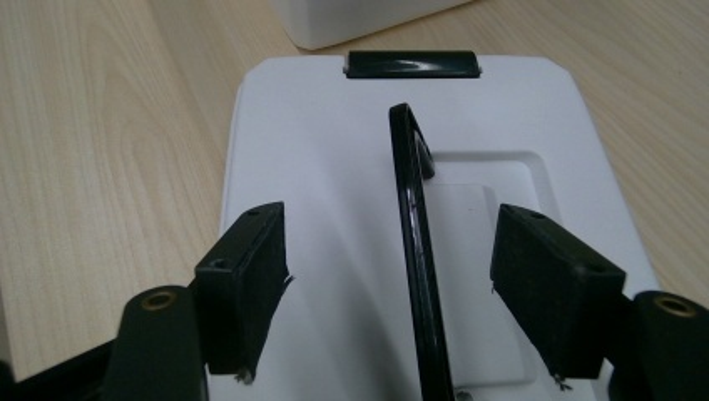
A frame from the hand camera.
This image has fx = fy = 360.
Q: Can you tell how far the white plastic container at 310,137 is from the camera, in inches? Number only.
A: 6.6
